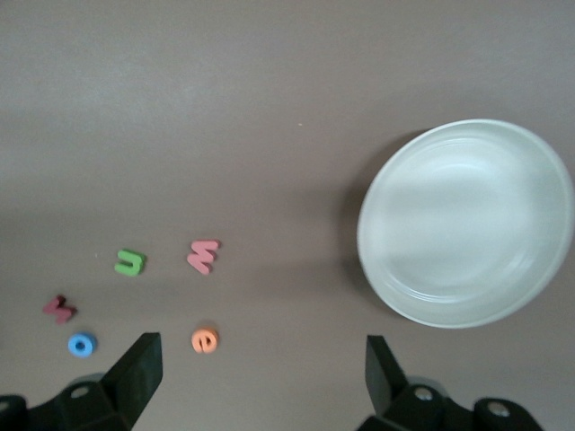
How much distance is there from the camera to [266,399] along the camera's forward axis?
0.387m

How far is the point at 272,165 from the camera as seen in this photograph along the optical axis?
328 mm

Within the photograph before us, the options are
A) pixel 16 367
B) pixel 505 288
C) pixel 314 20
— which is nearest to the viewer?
pixel 314 20

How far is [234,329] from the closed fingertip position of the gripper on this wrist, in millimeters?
216

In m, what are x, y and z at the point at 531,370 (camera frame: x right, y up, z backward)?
(0.267, -0.170, -0.381)

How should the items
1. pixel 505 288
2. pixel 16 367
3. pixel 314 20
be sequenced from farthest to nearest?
pixel 16 367 > pixel 505 288 > pixel 314 20

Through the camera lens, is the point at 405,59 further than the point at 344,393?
No

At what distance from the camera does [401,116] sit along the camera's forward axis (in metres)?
0.319

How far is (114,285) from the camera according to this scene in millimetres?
353

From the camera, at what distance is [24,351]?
14.52 inches

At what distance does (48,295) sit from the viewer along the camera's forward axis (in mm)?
355

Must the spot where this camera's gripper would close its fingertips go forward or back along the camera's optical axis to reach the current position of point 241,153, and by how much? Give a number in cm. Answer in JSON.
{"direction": "forward", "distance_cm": 16.1}

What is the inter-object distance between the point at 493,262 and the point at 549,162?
0.106 metres

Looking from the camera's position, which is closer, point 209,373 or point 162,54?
point 162,54

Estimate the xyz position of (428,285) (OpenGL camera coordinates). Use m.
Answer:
(0.140, -0.069, -0.351)

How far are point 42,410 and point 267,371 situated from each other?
0.300 meters

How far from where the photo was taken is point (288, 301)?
0.360 meters

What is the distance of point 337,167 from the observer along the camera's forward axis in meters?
0.328

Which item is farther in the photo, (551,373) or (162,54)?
(551,373)

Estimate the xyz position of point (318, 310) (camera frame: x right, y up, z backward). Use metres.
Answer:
(0.030, -0.097, -0.362)

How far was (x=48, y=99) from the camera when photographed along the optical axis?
312mm

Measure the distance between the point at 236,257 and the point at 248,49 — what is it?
0.193m

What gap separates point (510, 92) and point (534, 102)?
0.081 feet

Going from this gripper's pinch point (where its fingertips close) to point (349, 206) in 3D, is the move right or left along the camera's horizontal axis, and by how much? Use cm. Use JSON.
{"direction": "right", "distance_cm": 6.8}

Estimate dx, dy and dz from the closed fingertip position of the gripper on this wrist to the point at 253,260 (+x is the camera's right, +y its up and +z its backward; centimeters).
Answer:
(-2.5, 1.6, -18.6)

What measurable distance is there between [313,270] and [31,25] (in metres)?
0.335

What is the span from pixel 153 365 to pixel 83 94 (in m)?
0.275
